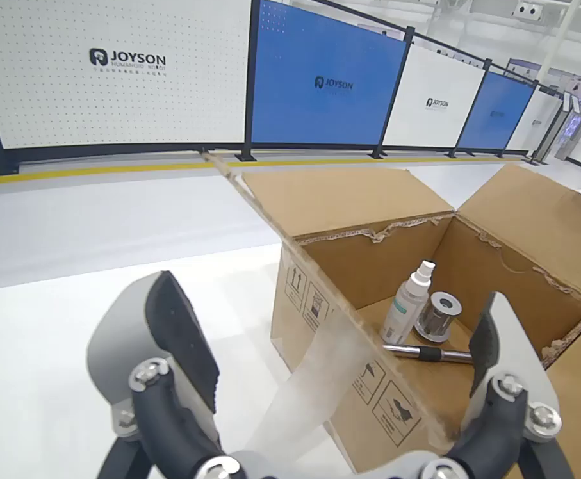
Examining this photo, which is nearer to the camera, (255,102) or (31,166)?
(31,166)

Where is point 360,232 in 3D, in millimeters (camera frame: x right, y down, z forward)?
(88, -9, 378)

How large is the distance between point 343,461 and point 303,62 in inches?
106.95

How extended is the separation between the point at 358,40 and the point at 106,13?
1765mm

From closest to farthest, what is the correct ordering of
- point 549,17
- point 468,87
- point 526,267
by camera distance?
1. point 526,267
2. point 468,87
3. point 549,17

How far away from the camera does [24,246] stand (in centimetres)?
144.2

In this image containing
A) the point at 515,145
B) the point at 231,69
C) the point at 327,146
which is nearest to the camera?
the point at 231,69

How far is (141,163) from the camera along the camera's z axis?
2294mm

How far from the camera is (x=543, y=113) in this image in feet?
15.425

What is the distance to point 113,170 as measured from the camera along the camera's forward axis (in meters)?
2.158

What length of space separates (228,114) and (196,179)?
59.0 centimetres

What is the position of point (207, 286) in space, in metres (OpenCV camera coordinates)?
(-0.124, 0.072, 0.475)

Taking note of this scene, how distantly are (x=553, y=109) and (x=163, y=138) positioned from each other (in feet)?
19.794

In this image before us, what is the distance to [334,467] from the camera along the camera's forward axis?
0.272 metres

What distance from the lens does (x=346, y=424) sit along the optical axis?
273 millimetres

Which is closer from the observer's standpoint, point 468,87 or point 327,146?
point 327,146

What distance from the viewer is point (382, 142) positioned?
11.035 ft

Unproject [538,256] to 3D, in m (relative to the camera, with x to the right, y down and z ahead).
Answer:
(0.324, 0.019, 0.358)

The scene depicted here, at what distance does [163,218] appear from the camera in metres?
1.779

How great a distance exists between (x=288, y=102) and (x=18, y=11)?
5.394ft

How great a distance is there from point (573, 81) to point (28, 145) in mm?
8569

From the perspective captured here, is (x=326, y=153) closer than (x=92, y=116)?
No

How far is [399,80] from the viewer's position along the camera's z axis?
118.98 inches
